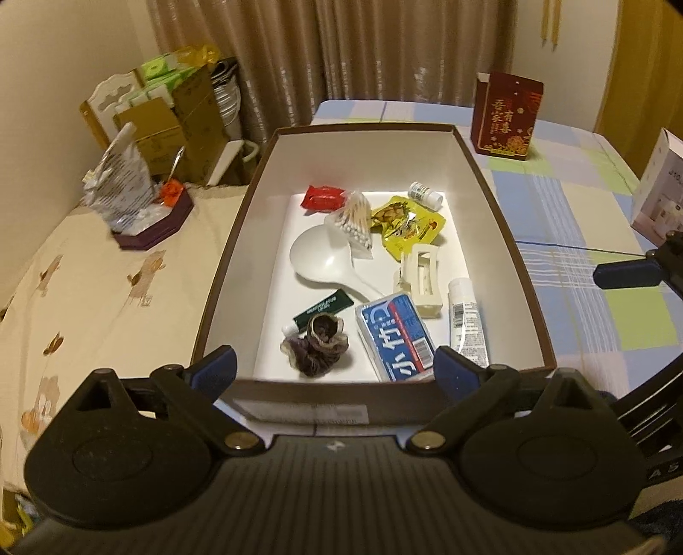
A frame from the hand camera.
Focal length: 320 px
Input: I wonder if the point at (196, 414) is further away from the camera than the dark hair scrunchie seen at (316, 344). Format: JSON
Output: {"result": false}
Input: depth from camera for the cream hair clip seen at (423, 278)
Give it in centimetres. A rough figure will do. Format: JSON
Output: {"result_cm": 35}
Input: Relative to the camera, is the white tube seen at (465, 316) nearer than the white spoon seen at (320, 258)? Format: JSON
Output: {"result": true}
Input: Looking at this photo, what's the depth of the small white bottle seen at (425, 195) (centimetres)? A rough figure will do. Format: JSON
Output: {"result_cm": 44}
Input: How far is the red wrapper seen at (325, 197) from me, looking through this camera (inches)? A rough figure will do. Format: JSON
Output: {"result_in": 18}
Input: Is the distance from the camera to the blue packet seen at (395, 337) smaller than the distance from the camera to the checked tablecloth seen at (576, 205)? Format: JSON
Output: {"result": true}
